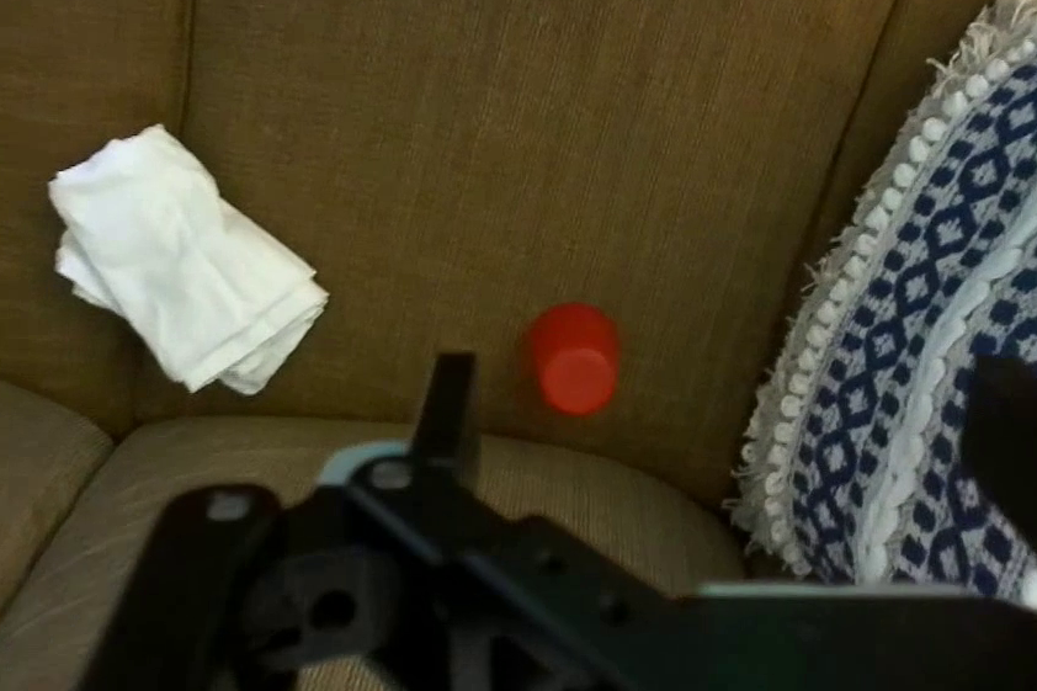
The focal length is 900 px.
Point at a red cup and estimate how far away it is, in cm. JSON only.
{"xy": [575, 352], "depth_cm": 66.6}
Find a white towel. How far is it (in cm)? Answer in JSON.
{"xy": [165, 256], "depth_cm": 67.9}
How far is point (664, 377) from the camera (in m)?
0.765
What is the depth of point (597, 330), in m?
0.706
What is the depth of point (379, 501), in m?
0.110
